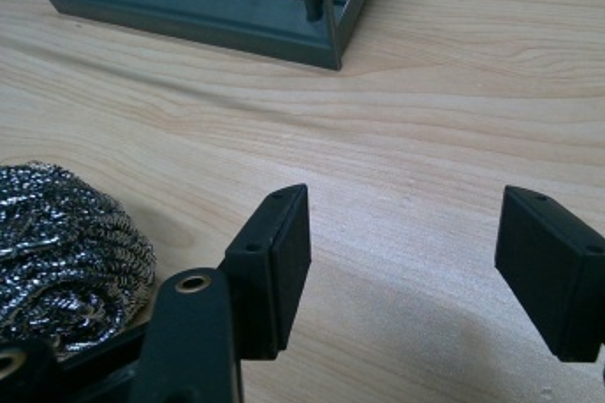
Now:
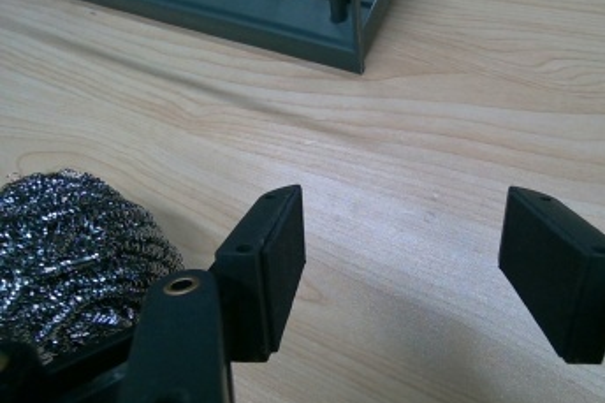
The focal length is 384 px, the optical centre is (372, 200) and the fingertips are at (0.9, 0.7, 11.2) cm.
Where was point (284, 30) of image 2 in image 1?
[261, 32]
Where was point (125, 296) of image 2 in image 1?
[87, 281]
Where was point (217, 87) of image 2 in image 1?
[197, 88]
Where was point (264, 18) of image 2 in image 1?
[243, 21]
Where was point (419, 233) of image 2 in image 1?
[395, 218]
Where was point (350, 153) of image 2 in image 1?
[327, 145]
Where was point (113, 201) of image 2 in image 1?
[78, 188]
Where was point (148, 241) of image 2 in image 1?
[114, 228]
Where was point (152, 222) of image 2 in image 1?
[120, 211]
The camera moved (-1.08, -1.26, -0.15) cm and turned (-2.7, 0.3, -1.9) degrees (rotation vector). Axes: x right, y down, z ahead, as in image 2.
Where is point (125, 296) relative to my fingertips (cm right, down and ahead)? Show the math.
Same point in image 1: (87, 281)
Lens distortion: small
Without the rotation = (87, 281) rotated by (2.7, -0.3, 1.9) degrees = (84, 253)
Parallax in y = 253 - 296 = -43 px
Pixels from centre = 253 - 200 = 53 px
Depth = (focal length * move down - pixels from centre * move ahead) / parallax = (384 * (-1.26) - 53 * (-0.15)) / (-43) = (-483.84 - (-7.95)) / (-43) = -475.89 / (-43) = 11.1 cm
Right of the camera = (x - centre x) * depth / focal length = (125 - 372) * 11.1 / 384 = -7.1 cm
Down from the camera = (y - centre y) * depth / focal length = (296 - 200) * 11.1 / 384 = 2.8 cm
From the fingertips = (right, down, depth) - fingertips = (-7.1, 2.8, 11.1) - (0.9, 0.7, 11.2) = (-8.0, 2.1, -0.1) cm
Would closing now pinch that exact spot? no
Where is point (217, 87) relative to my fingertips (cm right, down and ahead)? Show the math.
Same point in image 1: (197, 88)
Lens distortion: small
Without the rotation = (197, 88) rotated by (2.7, -0.3, 1.9) degrees = (196, 62)
Parallax in y = 62 - 87 = -25 px
Pixels from centre = 62 - 200 = -138 px
Depth = (focal length * move down - pixels from centre * move ahead) / parallax = (384 * (-1.26) - (-138) * (-0.15)) / (-25) = (-483.84 - 20.7) / (-25) = -504.54 / (-25) = 20.2 cm
Right of the camera = (x - centre x) * depth / focal length = (217 - 372) * 20.2 / 384 = -8.2 cm
Down from the camera = (y - centre y) * depth / focal length = (87 - 200) * 20.2 / 384 = -5.9 cm
From the fingertips = (right, down, depth) - fingertips = (-8.2, -5.9, 20.2) - (0.9, 0.7, 11.2) = (-9.1, -6.6, 9.0) cm
Would closing now pinch that exact spot? no
